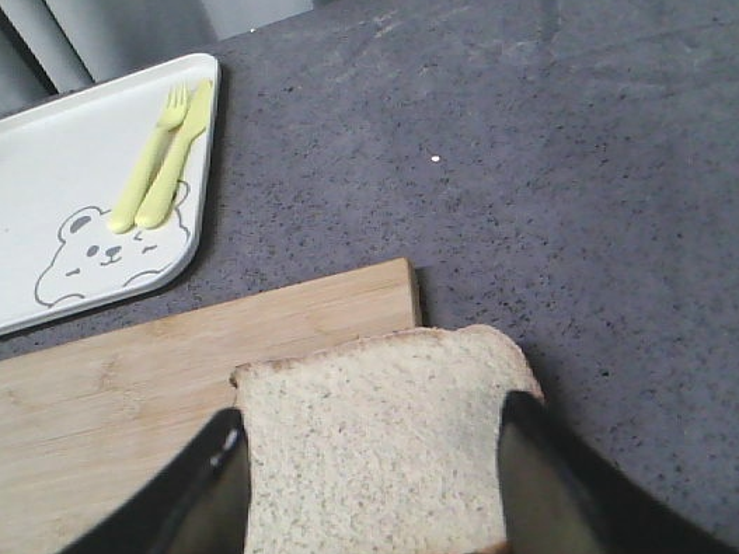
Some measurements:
Q: Can you tell me which is farther away, the surface at 512,114 or the surface at 387,390?
A: The surface at 512,114.
Q: Estimate how far from the lens the bread at 370,483 is. A rough figure will do. Spell it out.
A: Twenty-seven centimetres.
Q: Please determine how far apart the surface at 512,114 and the bread at 370,483 are. A rough figure will do. Spell it out.
A: Twenty-six centimetres.
Q: What's the range from the camera to the surface at 112,46? A rough figure will do. Spell it out.
A: Sixty-four centimetres.
Q: Distance between the surface at 335,197 and the surface at 518,272 please
A rough figure will do. Spell it out.
A: Fourteen centimetres.
Q: Kindly provide the distance between the surface at 112,46 and the surface at 149,184. A rough figure will do. Spell it out.
A: Twenty-two centimetres.
Q: In the actual world, the surface at 38,86 is how far from the surface at 387,390? A rough figure will do. Spell it out.
A: Fifty-six centimetres.
